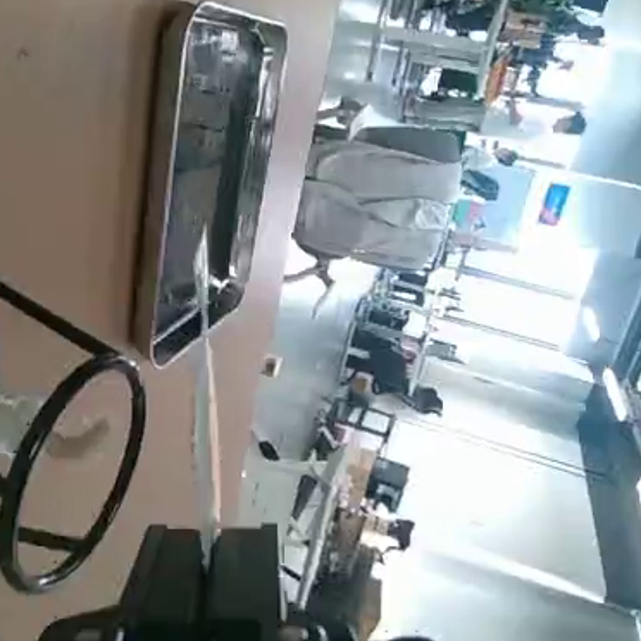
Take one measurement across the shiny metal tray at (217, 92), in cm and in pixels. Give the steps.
Actual span: about 26.8 cm
Edge pixels: (177, 356), (229, 9)
Apparent span = sqrt((229 - 177)^2 + (356 - 9)^2) = 351 px
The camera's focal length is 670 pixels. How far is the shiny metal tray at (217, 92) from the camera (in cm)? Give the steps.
Depth = focal length * actual span / apparent span = 670 * 26.8 / 351 = 51.2 cm
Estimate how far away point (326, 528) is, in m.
2.721
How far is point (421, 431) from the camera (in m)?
6.804
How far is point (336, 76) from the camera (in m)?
3.965
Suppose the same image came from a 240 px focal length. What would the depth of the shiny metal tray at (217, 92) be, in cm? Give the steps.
Depth = focal length * actual span / apparent span = 240 * 26.8 / 351 = 18.3 cm
